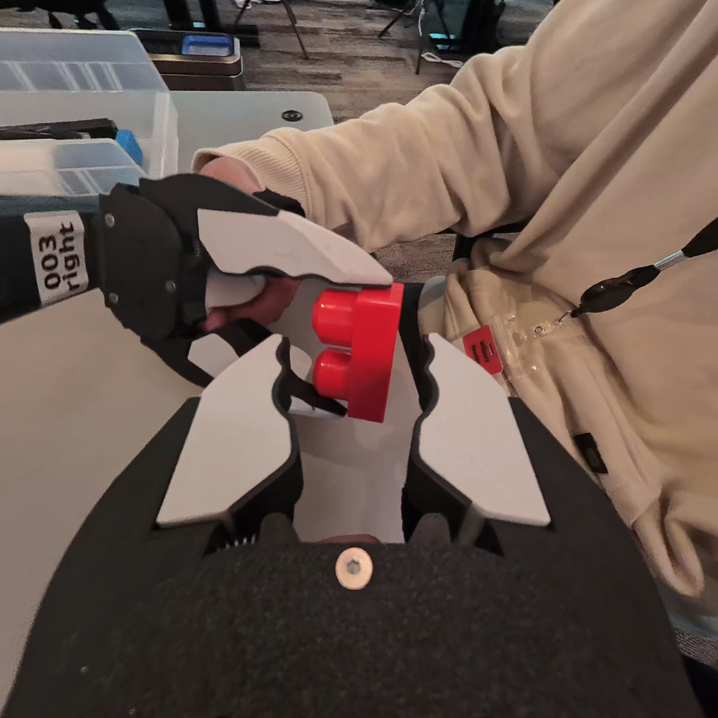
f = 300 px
Kindly provide the distance between point column 620, row 510 and point column 438, row 364. (in inches)

10.1

Find the distance between point column 3, row 619 and the camera. (in inches)

7.5

whether point column 438, row 364 is farther from the viewer than point column 85, row 109

No.

